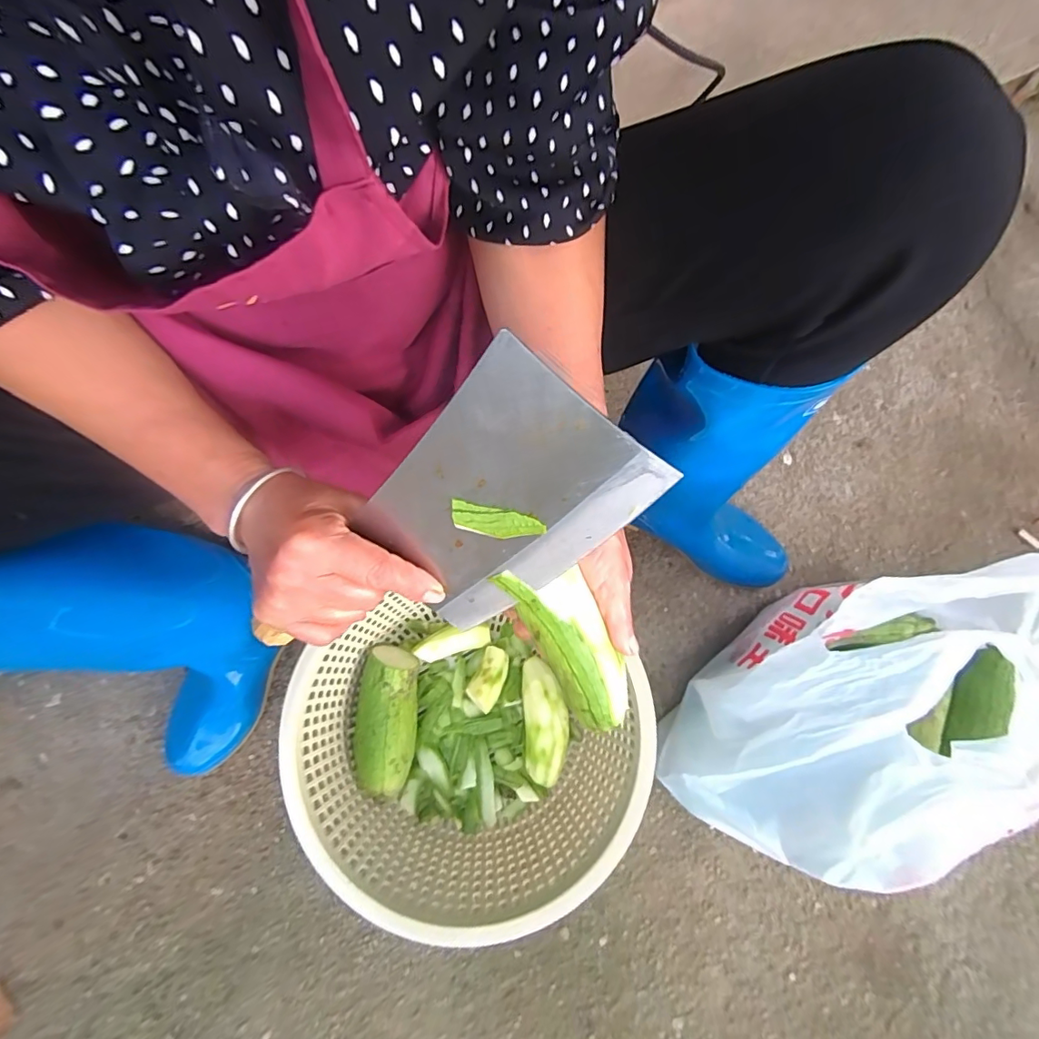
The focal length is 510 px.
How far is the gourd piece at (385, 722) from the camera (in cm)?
52.0
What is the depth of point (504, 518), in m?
0.256
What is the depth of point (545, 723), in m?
0.514
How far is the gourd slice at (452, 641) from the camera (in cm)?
55.6
